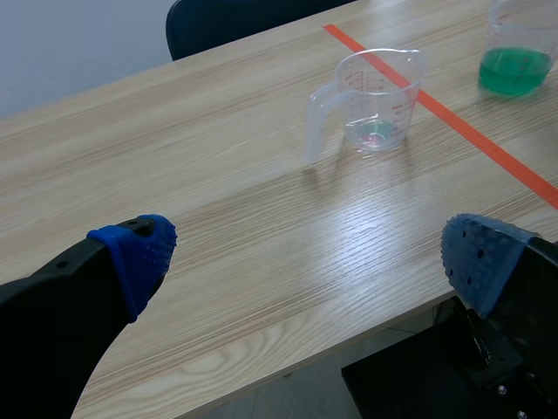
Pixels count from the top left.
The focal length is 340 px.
[INFO] nearest to cam (the spot at pixel <230, 253>|the spot at pixel <137, 228>): the spot at pixel <137, 228>
[INFO] camera range to the spot at pixel <276, 346>: 11.1 in
[INFO] the spot at pixel <364, 179> ↔ the spot at pixel <306, 204> distance: 2.8 in
